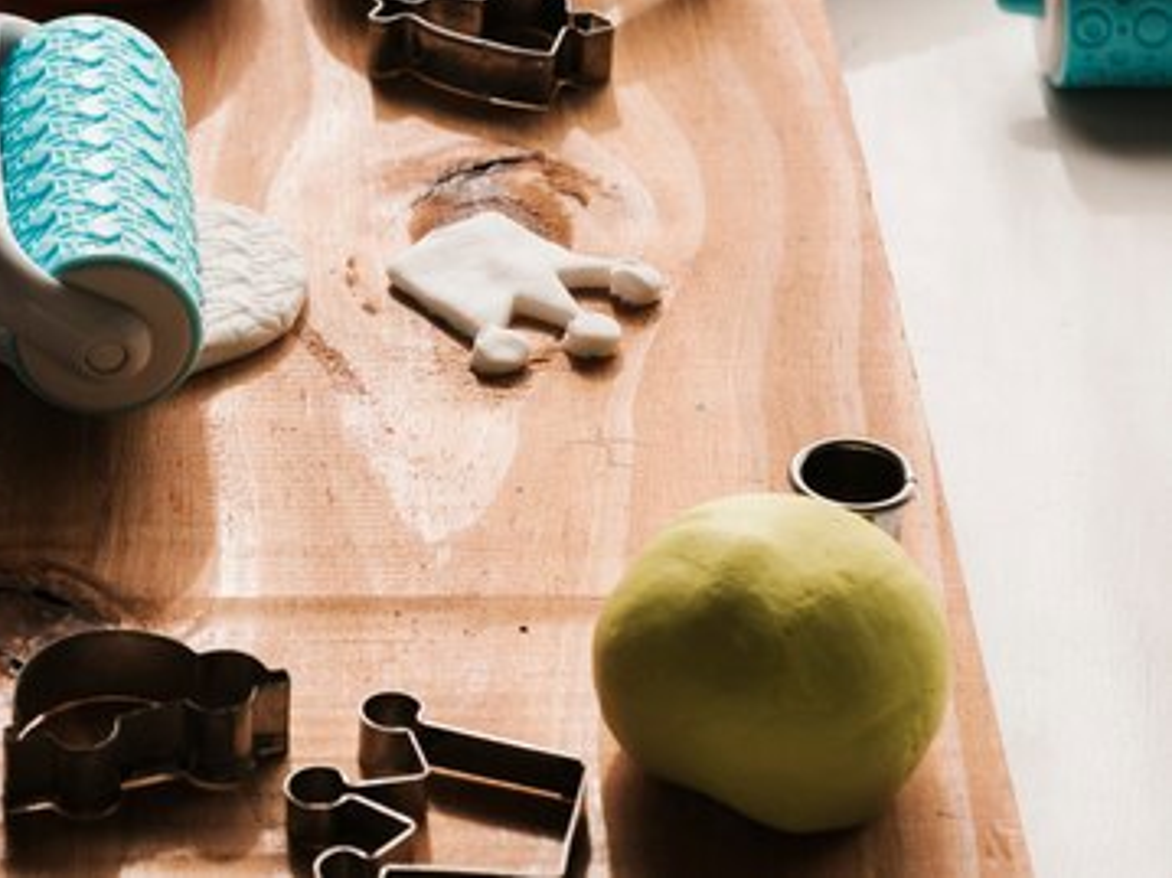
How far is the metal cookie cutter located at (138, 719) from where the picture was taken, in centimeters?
74 cm
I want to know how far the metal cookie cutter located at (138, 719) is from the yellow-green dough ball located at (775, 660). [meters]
0.11 m
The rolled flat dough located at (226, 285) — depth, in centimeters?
85 cm
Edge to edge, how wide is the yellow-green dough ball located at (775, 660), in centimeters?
6 cm
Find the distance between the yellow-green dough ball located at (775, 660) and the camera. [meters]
0.71 m
